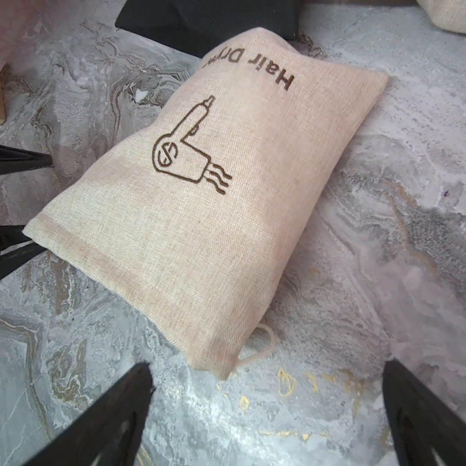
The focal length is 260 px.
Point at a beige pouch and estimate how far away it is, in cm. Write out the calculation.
Pixel: (181, 220)
Endpoints: (127, 301), (274, 34)
Apparent size = √((274 - 127)² + (301 - 34)²) = 305 px
Physical size ≈ 20.4 cm
Distance = focal length × physical size / apparent size = 260 × 20.4 / 305 = 17.4 cm
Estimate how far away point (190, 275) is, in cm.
16.1
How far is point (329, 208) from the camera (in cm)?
20.9
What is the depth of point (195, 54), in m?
0.290
